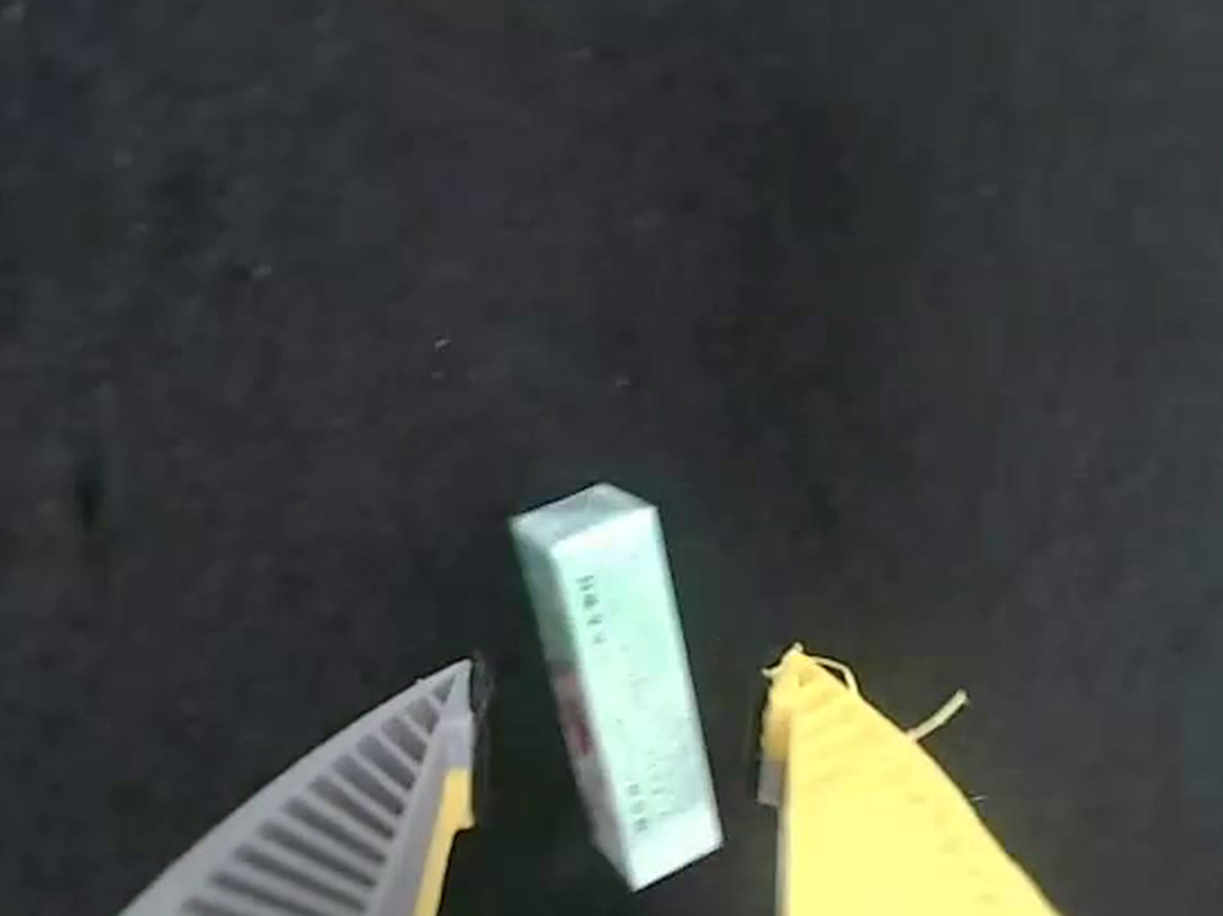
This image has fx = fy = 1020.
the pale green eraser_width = 2.3 cm.
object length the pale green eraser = 6.4 cm.
